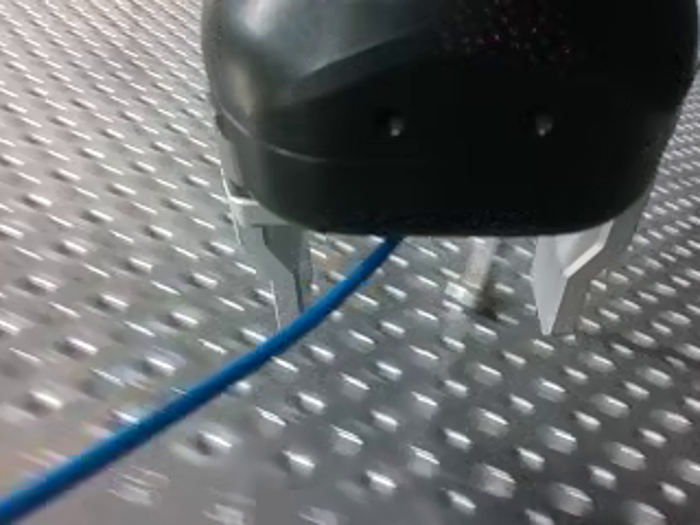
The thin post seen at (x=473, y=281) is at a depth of 22.6 cm.
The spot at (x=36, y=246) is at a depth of 20.6 cm.
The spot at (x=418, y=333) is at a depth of 20.9 cm.
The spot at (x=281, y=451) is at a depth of 16.0 cm.
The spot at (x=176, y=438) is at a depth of 15.7 cm.
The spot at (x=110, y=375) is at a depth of 16.9 cm.
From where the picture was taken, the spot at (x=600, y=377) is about 21.0 cm away.
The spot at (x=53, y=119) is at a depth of 27.6 cm.
